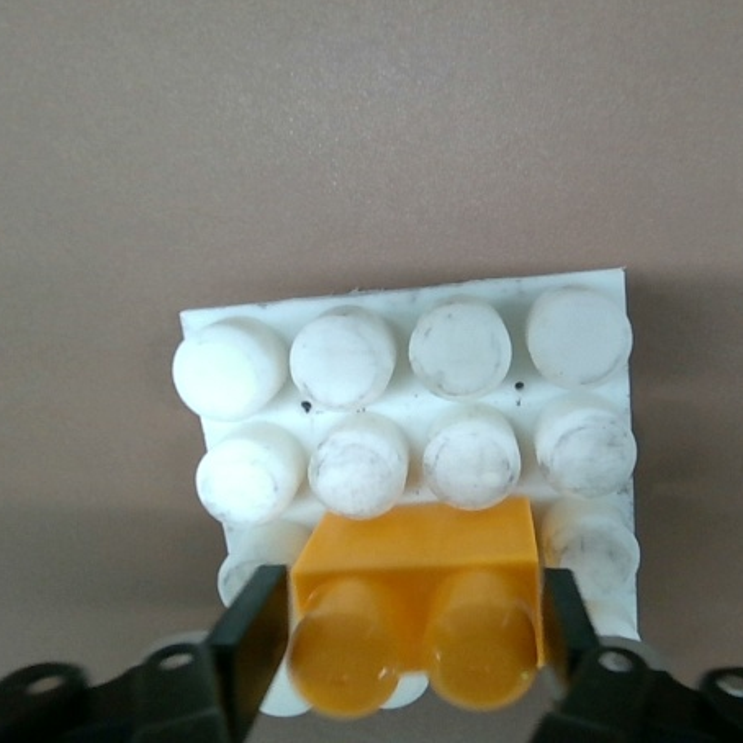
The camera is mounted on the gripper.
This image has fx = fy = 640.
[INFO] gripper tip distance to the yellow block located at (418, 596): 0.9 cm
